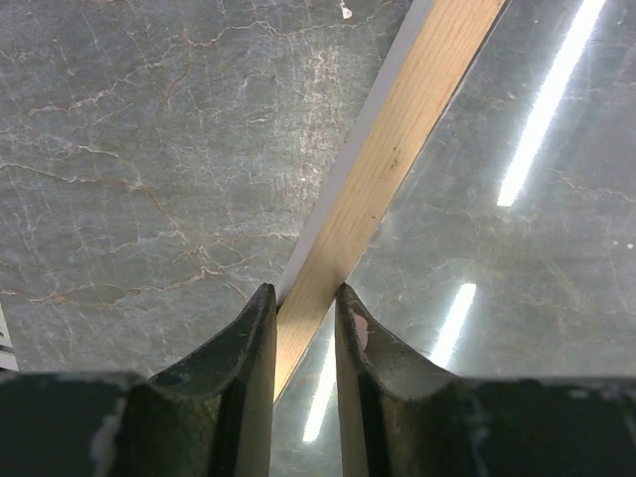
The camera sees the spot at (506, 151) at a depth of 8 inches.
Of the spot at (634, 341) and the spot at (104, 335), the camera is farther from the spot at (104, 335).
Along the camera's viewing axis, the spot at (106, 207) is 10 inches out.
